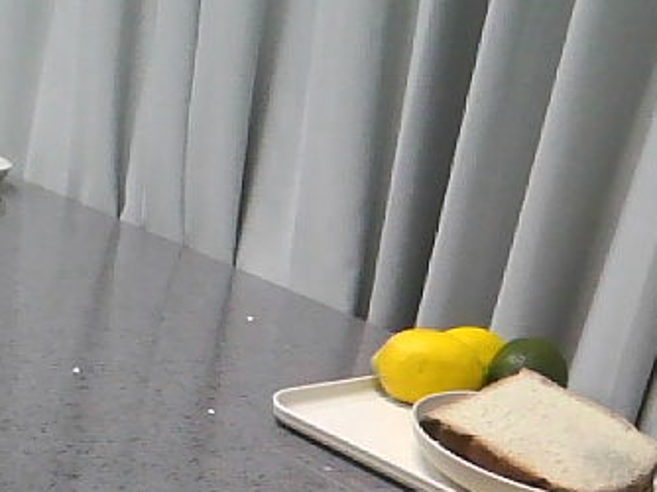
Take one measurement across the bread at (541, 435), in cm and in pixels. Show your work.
Real span ≈ 14.1 cm
Opposite edges: (464, 397), (651, 491)
Span in pixels = √((651 − 464)² + (491 − 397)²) = 209 px
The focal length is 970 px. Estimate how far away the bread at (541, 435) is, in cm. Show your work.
Depth = focal length × real span ÷ span in pixels = 970 × 14.1 ÷ 209 = 65.4 cm
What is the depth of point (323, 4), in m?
1.038
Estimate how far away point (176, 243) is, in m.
1.216
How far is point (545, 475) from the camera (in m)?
0.596
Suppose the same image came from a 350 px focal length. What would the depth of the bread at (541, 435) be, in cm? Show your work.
Depth = focal length × real span ÷ span in pixels = 350 × 14.1 ÷ 209 = 23.6 cm
